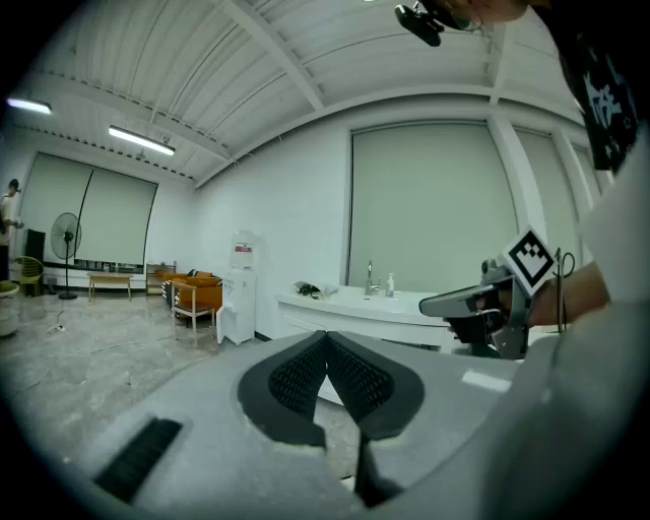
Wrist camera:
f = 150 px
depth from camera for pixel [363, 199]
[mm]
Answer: 1429 mm
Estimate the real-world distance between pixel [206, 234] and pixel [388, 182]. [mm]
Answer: 3174 mm
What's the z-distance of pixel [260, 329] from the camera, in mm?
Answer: 1676 mm
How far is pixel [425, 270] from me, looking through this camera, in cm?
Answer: 114.1 cm
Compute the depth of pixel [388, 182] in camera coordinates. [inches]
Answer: 52.5 in
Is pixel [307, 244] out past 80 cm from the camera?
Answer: yes
